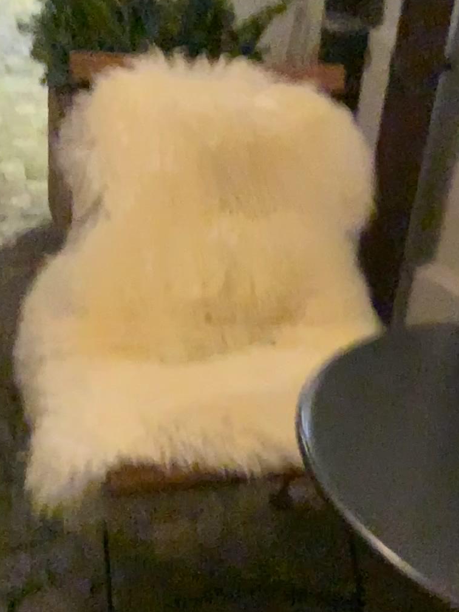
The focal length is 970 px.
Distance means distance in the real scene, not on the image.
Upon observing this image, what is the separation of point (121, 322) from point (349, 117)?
970 millimetres

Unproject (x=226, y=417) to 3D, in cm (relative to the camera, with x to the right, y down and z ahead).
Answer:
(0, 15, 129)

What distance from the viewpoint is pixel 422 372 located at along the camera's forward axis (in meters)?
0.93

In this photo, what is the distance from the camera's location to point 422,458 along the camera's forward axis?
0.80 m

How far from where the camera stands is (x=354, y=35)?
2.34 m

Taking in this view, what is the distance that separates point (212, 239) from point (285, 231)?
12 centimetres

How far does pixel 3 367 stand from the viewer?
7.35 feet

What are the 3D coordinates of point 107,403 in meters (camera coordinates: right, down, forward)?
(-0.16, 0.13, 1.28)

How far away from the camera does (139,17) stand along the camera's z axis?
2430mm

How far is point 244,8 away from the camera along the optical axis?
2548mm

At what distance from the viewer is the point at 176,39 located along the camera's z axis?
243cm

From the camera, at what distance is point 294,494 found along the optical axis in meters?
1.85

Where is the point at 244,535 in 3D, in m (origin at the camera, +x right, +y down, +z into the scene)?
(0.03, 0.42, 1.77)

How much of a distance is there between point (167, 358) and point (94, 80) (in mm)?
437

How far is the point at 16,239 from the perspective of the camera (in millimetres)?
2783
